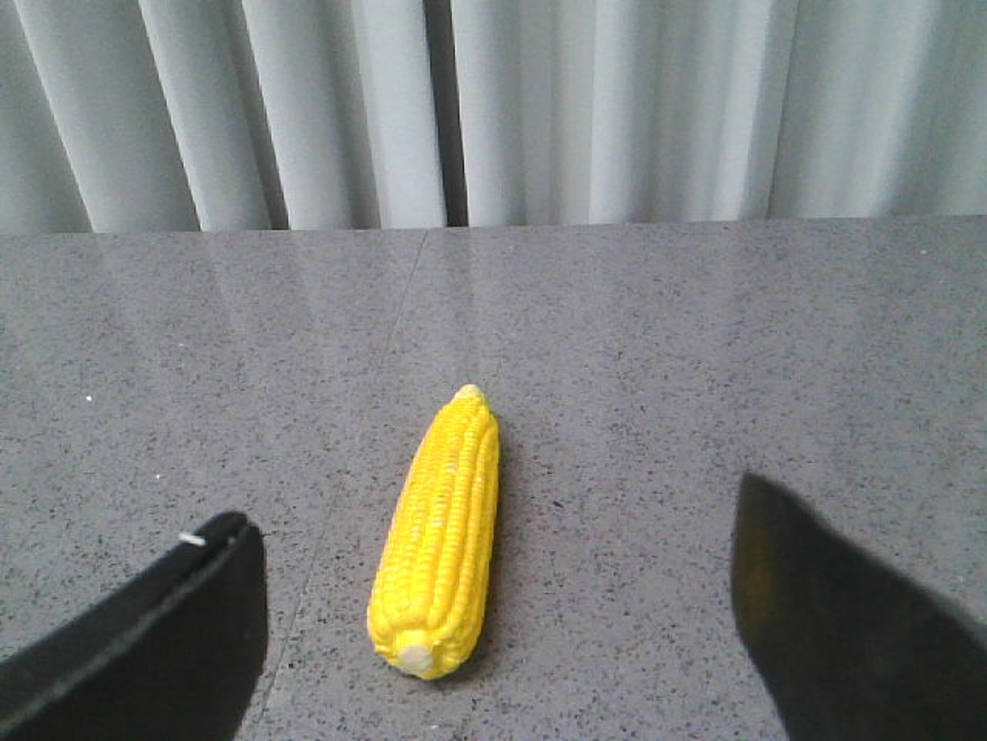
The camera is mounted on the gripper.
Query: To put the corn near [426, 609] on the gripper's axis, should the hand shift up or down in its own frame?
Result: down
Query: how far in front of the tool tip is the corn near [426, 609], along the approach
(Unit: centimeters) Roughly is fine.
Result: 15 centimeters
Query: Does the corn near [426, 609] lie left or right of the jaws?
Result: left
